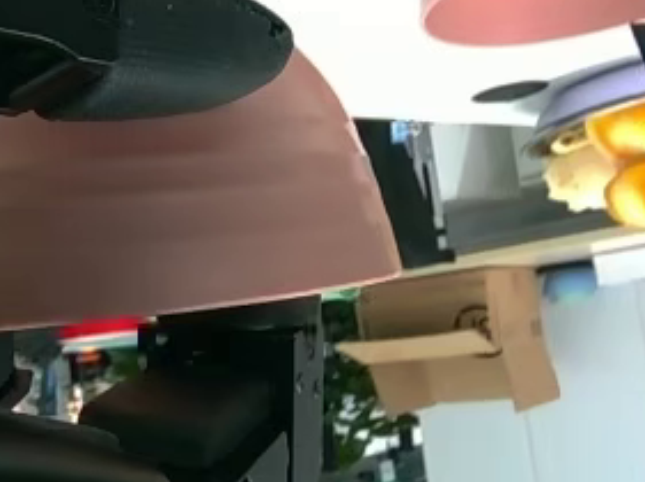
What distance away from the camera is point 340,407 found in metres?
3.94

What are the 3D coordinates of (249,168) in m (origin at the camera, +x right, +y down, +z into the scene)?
(-0.010, -0.010, 0.123)

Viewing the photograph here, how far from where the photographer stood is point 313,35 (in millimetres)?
501

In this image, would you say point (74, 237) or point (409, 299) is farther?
point (409, 299)

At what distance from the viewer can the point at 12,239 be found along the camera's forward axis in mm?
109

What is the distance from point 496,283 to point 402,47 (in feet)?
4.68

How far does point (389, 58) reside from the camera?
1.861ft

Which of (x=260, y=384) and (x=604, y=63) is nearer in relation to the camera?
(x=260, y=384)

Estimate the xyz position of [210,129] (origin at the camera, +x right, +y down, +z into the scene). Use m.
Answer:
(-0.015, -0.015, 0.121)

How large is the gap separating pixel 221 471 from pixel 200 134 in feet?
0.15

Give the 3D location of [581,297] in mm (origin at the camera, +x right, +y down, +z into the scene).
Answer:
(559, 123, 2070)

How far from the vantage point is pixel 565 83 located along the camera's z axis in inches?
26.53

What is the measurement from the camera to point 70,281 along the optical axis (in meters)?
0.11

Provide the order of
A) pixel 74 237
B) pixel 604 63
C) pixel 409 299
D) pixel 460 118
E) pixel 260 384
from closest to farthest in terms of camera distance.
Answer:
pixel 74 237
pixel 260 384
pixel 604 63
pixel 460 118
pixel 409 299

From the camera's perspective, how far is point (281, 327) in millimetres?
141

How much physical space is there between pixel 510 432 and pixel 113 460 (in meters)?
2.25

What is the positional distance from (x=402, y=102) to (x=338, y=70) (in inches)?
4.39

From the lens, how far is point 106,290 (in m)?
0.11

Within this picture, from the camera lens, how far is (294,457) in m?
0.14

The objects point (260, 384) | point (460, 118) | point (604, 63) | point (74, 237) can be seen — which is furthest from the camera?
point (460, 118)

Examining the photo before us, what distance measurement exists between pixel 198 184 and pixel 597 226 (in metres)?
1.68

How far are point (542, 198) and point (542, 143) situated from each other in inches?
45.05

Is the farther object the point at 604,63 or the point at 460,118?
the point at 460,118
